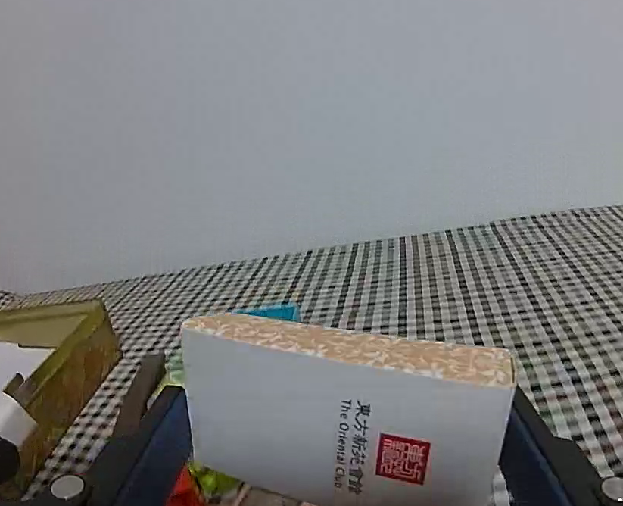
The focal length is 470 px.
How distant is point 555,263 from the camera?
0.434 meters

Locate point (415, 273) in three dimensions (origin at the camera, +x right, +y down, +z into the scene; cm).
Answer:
(10.7, 2.0, 47.8)

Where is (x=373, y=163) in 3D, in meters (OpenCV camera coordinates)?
(0.075, -0.108, 0.568)

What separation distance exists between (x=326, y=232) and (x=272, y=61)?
0.730 ft

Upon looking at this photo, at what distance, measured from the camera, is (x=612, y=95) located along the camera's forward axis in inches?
19.97

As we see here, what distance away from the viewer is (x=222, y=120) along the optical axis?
564 mm

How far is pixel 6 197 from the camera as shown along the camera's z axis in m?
0.621

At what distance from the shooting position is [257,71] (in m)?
0.541

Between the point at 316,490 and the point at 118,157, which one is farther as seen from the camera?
the point at 118,157

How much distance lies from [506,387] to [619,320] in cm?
29.8

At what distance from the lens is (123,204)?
0.611 m

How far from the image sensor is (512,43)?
0.503 meters

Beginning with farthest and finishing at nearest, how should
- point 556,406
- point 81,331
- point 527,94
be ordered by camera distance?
1. point 527,94
2. point 81,331
3. point 556,406

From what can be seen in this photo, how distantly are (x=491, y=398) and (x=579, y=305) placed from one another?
0.314m

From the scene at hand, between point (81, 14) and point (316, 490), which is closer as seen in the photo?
point (316, 490)

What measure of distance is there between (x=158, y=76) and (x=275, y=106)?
6.17 inches

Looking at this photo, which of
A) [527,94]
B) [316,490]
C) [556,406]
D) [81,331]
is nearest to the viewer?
[316,490]

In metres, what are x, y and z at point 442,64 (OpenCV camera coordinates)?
(0.154, -0.225, 0.521)

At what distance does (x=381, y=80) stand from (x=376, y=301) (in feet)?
0.882

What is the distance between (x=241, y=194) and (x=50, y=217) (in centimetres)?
29.9

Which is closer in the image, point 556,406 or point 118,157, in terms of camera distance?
point 556,406

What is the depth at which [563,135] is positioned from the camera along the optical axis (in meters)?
0.533

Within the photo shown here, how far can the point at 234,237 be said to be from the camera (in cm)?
61.3
